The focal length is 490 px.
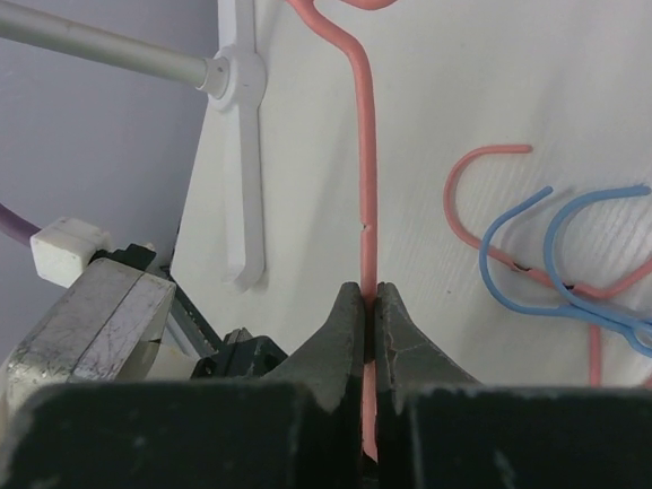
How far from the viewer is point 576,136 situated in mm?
220

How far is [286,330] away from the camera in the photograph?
398mm

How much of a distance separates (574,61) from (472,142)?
0.215 ft

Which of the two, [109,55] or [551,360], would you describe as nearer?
[551,360]

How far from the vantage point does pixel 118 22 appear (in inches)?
19.77

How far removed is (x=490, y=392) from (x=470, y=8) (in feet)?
0.928

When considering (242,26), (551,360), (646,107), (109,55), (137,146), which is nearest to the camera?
(646,107)

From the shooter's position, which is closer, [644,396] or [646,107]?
[644,396]

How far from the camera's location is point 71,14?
1.573ft

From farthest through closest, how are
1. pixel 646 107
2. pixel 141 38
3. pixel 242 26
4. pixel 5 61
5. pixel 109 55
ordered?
pixel 141 38
pixel 5 61
pixel 242 26
pixel 109 55
pixel 646 107

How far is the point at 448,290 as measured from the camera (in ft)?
0.908

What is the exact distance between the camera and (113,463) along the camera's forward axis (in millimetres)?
33

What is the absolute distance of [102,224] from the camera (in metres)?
0.587

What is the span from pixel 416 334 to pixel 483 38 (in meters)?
0.218

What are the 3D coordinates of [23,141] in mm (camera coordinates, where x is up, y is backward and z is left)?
(101, -507, 295)

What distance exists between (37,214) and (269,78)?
304 mm

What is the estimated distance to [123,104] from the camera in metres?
0.542

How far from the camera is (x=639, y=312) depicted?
19.9 centimetres

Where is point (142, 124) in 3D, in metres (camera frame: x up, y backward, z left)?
(0.133, -0.561, 0.201)

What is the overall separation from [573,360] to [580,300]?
0.096 ft

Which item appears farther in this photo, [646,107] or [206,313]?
[206,313]

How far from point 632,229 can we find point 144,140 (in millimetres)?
513

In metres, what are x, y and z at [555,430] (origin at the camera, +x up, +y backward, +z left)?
(-0.012, -0.031, -0.015)
